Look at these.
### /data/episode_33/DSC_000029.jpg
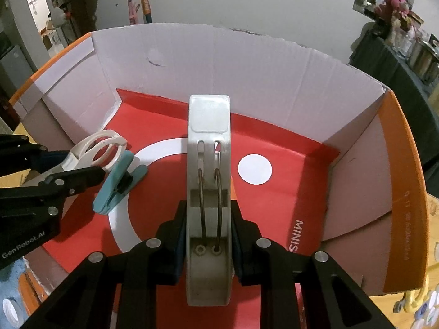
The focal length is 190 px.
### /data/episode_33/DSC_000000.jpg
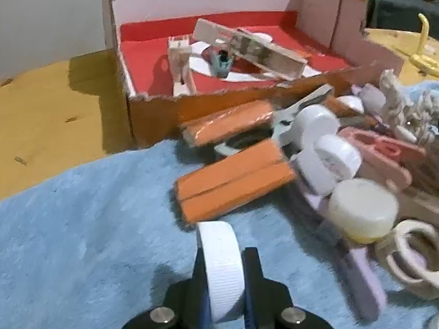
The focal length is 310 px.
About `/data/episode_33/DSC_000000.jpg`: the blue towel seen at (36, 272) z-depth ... 6 in
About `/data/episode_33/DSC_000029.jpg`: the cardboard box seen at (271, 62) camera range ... 5 in
